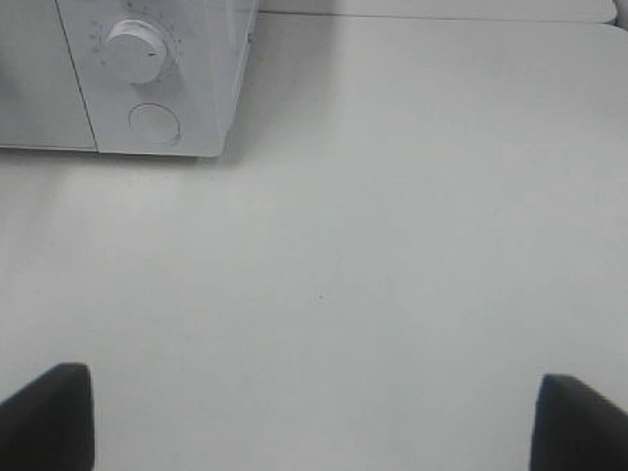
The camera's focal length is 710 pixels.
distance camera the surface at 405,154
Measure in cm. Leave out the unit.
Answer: 54.0
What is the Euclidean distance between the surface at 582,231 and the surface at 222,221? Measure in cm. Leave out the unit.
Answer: 24.6
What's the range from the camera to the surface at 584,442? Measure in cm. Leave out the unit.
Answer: 10.8
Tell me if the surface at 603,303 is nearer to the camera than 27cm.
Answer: nope
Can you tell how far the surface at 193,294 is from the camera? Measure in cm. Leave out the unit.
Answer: 44.1
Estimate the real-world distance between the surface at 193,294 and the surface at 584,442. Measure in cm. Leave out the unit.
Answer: 35.2
